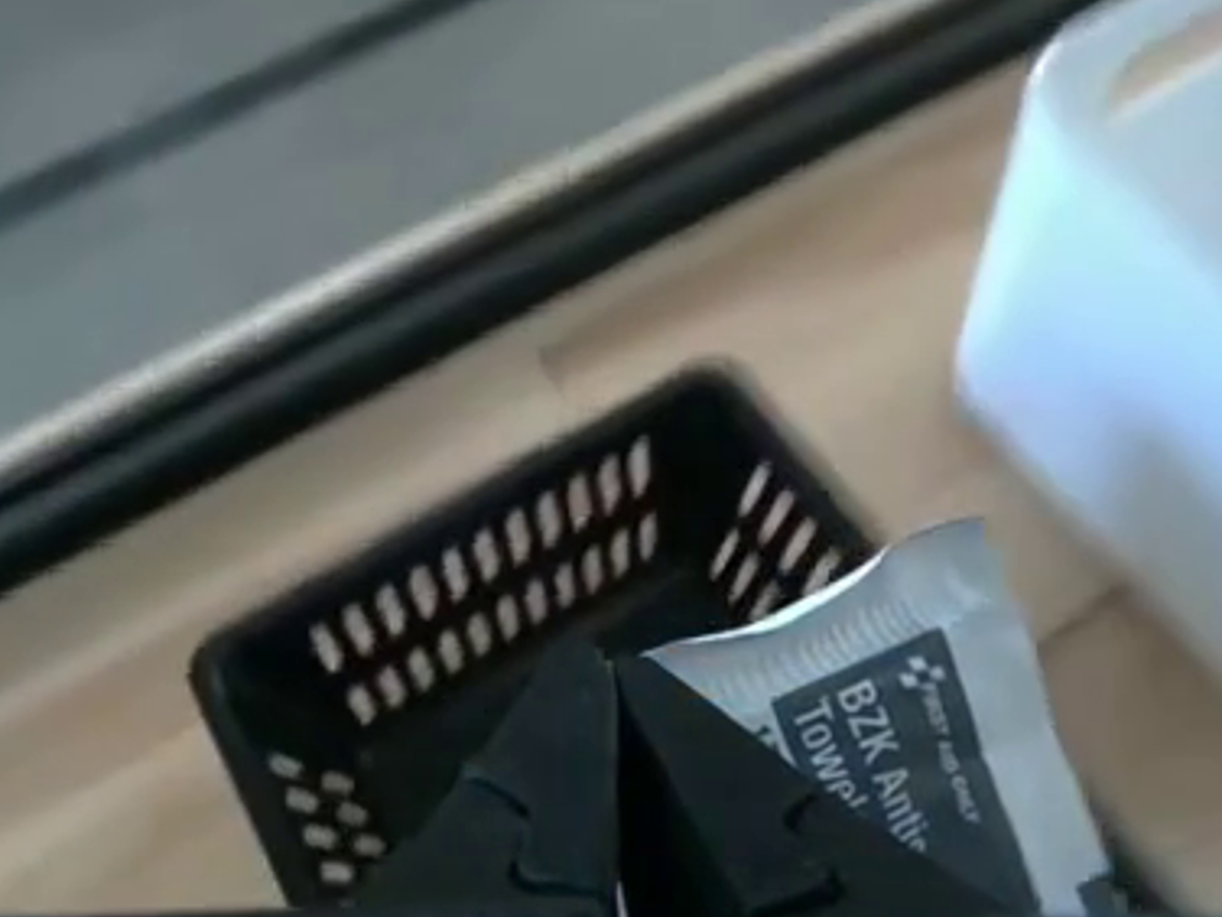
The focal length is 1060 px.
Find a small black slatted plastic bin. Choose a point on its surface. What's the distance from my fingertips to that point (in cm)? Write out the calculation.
Where the fingertips would meet: at (623, 697), depth ≈ 11.0 cm
Small black slatted plastic bin: at (664, 525), depth ≈ 22.1 cm
Ahead = object depth - fingertip depth = 22.1 - 11.0 = 11.1 cm
Right of the fingertips ≈ 1.9 cm
Down from the fingertips ≈ -1.7 cm
Straight-line distance = √(ahead² + right² + down²) = √(11.1² + 1.9² + (-1.7)²) = 11.4 cm
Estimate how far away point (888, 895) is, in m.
0.060
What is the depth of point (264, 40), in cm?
160.5
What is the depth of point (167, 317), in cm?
137.3
